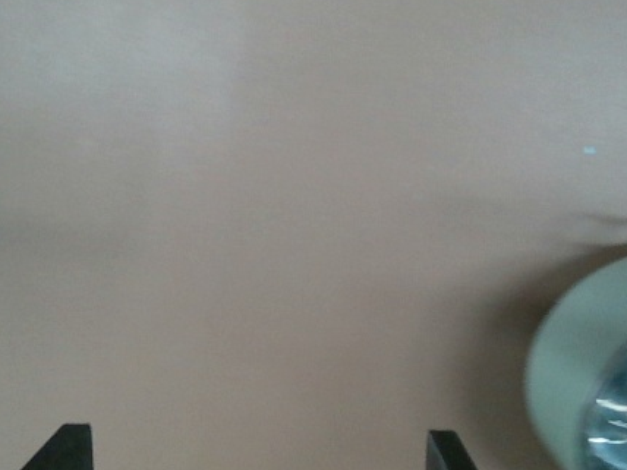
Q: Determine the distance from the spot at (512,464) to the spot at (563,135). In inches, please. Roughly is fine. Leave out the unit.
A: 13
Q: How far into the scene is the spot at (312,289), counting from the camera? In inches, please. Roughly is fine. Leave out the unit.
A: 22
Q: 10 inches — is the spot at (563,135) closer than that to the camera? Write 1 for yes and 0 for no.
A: 0
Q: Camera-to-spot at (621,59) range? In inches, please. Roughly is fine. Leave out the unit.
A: 20
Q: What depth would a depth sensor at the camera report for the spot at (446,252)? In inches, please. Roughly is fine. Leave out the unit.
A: 22
